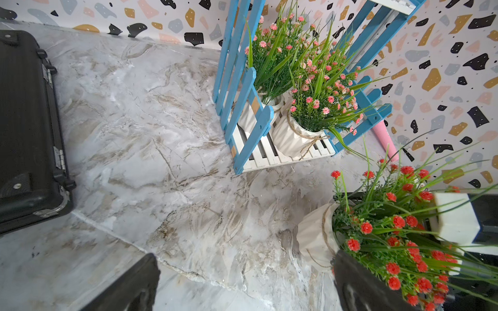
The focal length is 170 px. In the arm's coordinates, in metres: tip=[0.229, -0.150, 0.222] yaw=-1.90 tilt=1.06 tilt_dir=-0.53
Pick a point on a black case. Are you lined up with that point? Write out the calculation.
Black case: at (39, 188)
Spot straight below the gripper: (199, 270)
Error right in the picture ~ -0.199 m
Error up in the picture ~ 0.075 m
Picture right, in the arm's axes = (cos(yaw), sin(yaw)) = (cos(-1.90), sin(-1.90)) = (-0.323, -0.946)
Picture up, in the arm's axes = (-sin(yaw), cos(yaw)) = (0.946, -0.323)
Move = error right * picture right + error up * picture up = -0.199 * (-0.323, -0.946) + 0.075 * (0.946, -0.323) = (0.135, 0.164) m
New position = tip + move = (0.229, -0.150) + (0.135, 0.164) = (0.364, 0.014) m
Length of the move = sqrt(0.135**2 + 0.164**2) = 0.212 m
Lined up (within 0.02 m)? 0.212 >= 0.02, so no
